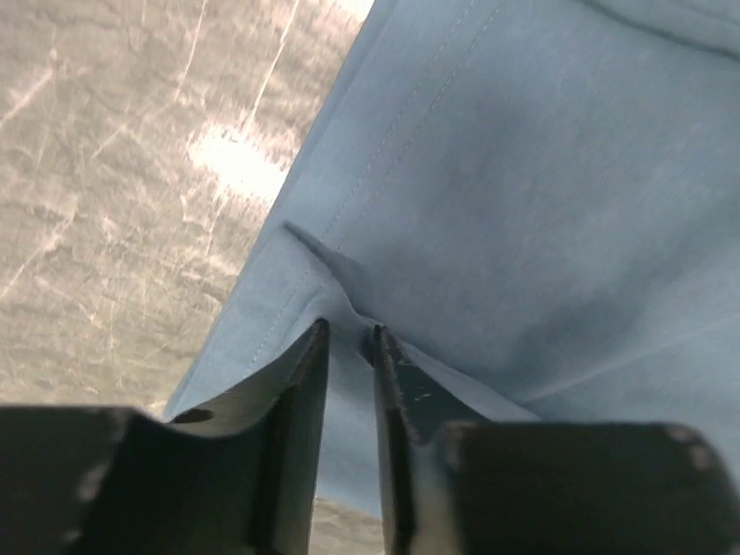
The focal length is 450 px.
### Estimate the distance between the camera and point 481,26. In cm, please. Answer in a sentence.
The distance between the lens and point 481,26 is 12.1 cm.

### More than 5.4 cm between the camera and point 464,400? (yes/no)
yes

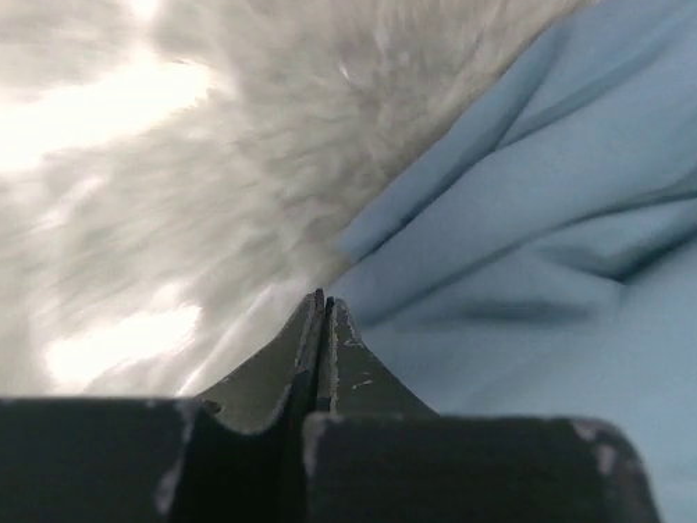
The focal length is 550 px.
### Estimate the distance between the camera and point 131,277. In cm, please. Answer in a sentence.
The distance between the lens and point 131,277 is 19.0 cm.

### More than 22 cm between the camera and point 150,64? (yes/no)
no

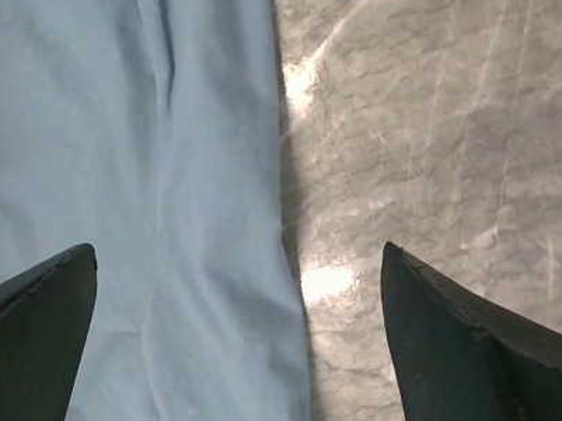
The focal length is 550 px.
### Estimate the distance between the camera and point 376,255. In cm, please. Answer in a sentence.
The distance between the lens and point 376,255 is 26.0 cm.

### More than 10 cm between the camera and point 536,171? (yes/no)
yes

